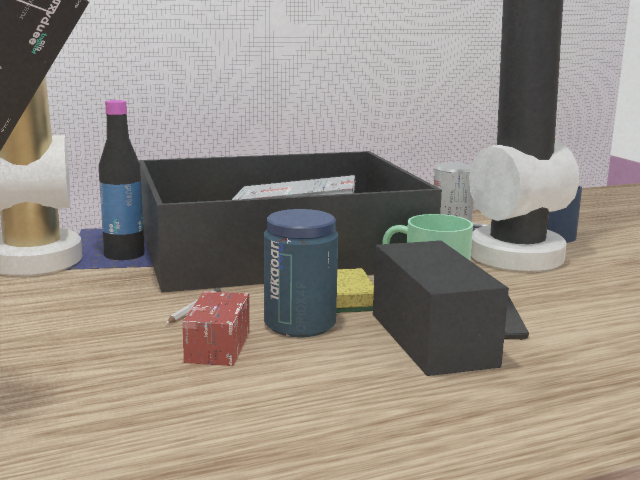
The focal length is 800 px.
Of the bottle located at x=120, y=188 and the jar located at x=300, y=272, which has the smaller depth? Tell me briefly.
the jar
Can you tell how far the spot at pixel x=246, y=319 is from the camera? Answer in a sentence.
That's 920 millimeters.
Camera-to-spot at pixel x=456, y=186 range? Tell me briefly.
Looks like 1267 millimeters.
